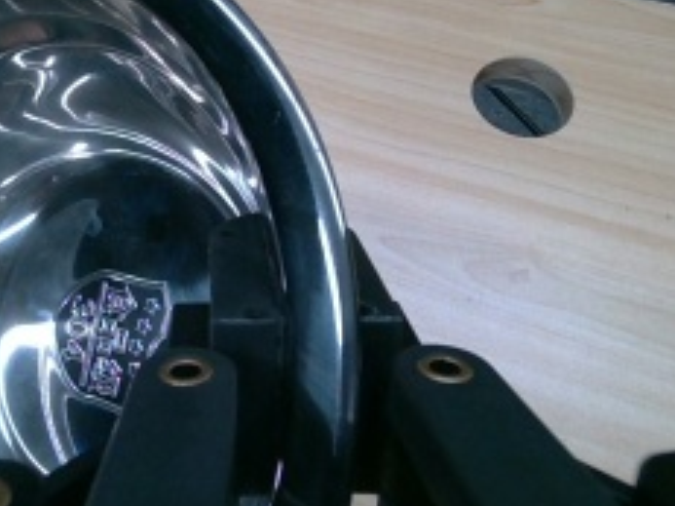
**Tell me the distance between the camera and pixel (395, 39).
A. 9.9 inches
B. 13.8 inches
C. 19.4 inches**
B

**which is nearer, pixel (255, 448) or pixel (667, 358)
A. pixel (255, 448)
B. pixel (667, 358)**
A

**Depth order question: does pixel (331, 16) come after pixel (638, 358) going away from the camera?
A. Yes
B. No**
A

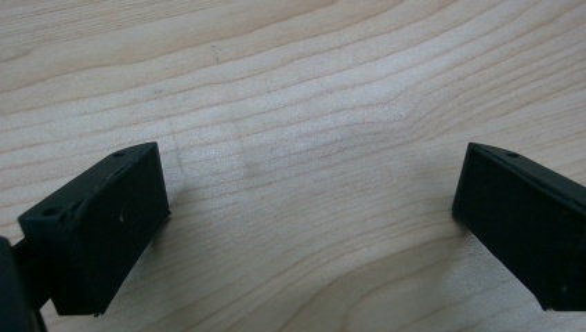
**Tell me the distance between the camera and pixel (463, 94).
A. 9.3 inches
B. 4.8 inches**
B

**which is nearer, pixel (2, 210) or pixel (152, 57)
A. pixel (2, 210)
B. pixel (152, 57)**
A

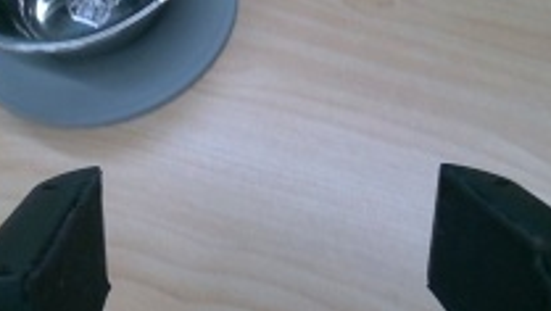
**Tell me the distance between the camera and pixel (154, 9).
A. 10.9 inches
B. 6.6 inches**
A

**which is nearer, pixel (230, 6) or pixel (209, 198)
A. pixel (209, 198)
B. pixel (230, 6)**
A

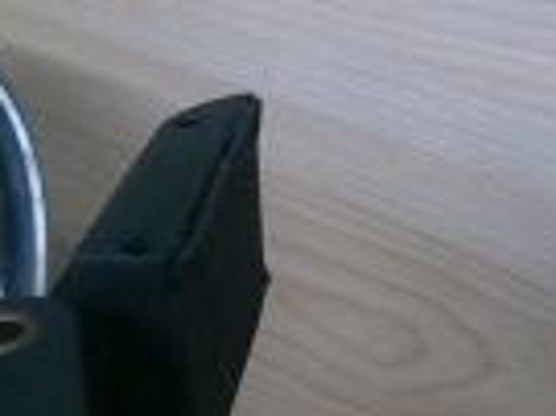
**Tell me the distance between the camera and pixel (446, 385).
A. 7.0 inches
B. 1.9 inches
C. 3.6 inches
D. 13.4 inches**
A

**which is nearer, pixel (10, 170) or pixel (426, 84)
A. pixel (10, 170)
B. pixel (426, 84)**
A

